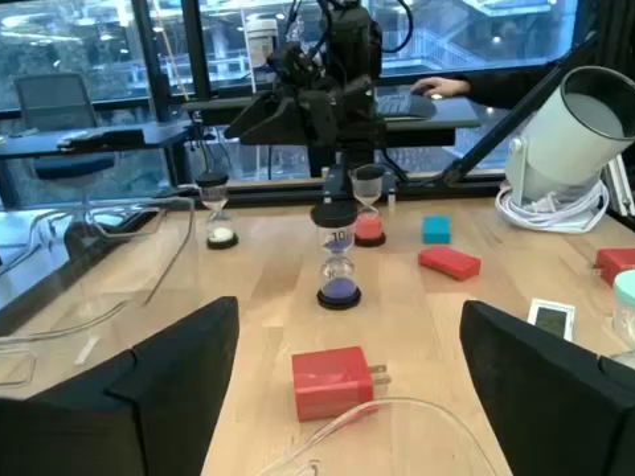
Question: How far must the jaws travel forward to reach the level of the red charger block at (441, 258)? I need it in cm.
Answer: 36.0 cm

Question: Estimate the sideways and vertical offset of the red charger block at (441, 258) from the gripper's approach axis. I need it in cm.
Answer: 14.1 cm to the right, then 13.0 cm down

